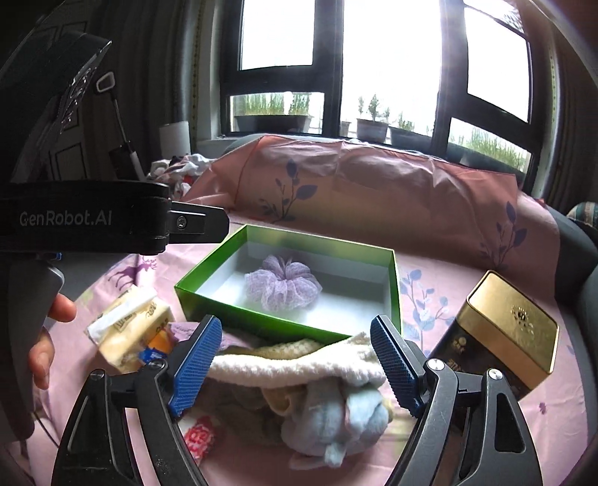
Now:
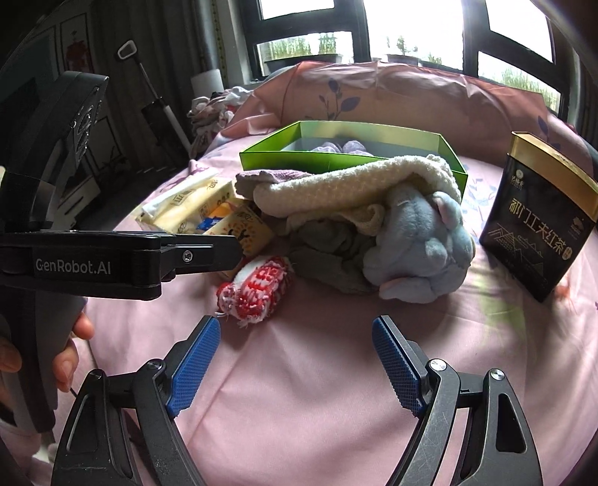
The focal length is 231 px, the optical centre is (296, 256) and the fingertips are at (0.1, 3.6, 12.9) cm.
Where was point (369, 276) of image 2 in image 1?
[285, 442]
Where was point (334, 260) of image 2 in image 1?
[256, 421]
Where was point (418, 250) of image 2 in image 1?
[320, 450]
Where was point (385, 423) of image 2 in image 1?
out of view
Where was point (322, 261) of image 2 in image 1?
[246, 421]
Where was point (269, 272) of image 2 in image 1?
[199, 435]
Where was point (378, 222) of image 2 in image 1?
[292, 411]
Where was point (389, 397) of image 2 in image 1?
out of view
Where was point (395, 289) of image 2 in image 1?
[301, 466]
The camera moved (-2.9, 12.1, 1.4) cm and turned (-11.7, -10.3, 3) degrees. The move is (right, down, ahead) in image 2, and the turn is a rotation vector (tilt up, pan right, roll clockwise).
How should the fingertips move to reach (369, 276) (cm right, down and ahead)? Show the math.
Same point in image 1: (285, 442)
Lens distortion: too large to triangulate
Depth by eye ≈ 18.2 cm
Right of the camera ≈ 5.9 cm
Down from the camera ≈ 1.7 cm
Offset = (right, down, depth) - fingertips = (5.9, 1.7, 18.2) - (0.1, 3.6, 12.9) = (5.8, -1.9, 5.3) cm
Is that point where the fingertips would close? no
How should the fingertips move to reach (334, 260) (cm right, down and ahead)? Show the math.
Same point in image 1: (256, 421)
Lens distortion: too large to triangulate
Depth by eye ≈ 20.3 cm
Right of the camera = (x - centre x) * depth / focal length = (334 - 296) * 20.3 / 231 = 3.3 cm
Down from the camera = (y - centre y) * depth / focal length = (260 - 256) * 20.3 / 231 = 0.4 cm
Offset = (right, down, depth) - fingertips = (3.3, 0.4, 20.3) - (0.1, 3.6, 12.9) = (3.2, -3.2, 7.4) cm
Is that point where the fingertips would close? no
